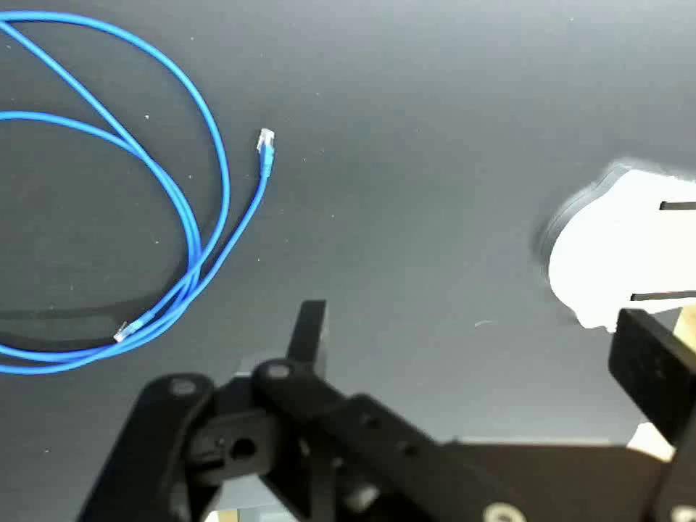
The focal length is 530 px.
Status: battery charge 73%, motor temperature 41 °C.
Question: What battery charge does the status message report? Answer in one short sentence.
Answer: The battery charge is 73%.

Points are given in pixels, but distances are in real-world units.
Question: Kindly provide the distance between the point at (x=461, y=347) and the point at (x=617, y=263). A rough figure will do. Answer in a sentence.
Answer: My estimate is 8 inches.

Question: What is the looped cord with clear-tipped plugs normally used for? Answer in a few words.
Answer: Connecting devices to a network

Question: How distant is the free plug at (x=265, y=140) from the white slotted plate at (x=646, y=247)? A rough figure will do. Tell me briefly.
Answer: Around 17 inches.

Question: Does the free plug at (x=265, y=140) lie beyond 10 inches of the camera? Reply YES or NO.
Answer: YES.

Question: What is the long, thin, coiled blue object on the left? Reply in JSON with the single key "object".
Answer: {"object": "network cable"}

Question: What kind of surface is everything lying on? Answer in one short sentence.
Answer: Everything is lying on a plain dark grey surface.

Question: Under 57 inches from the camera, the point at (x=461, y=347)? Reply YES or NO.
Answer: YES.

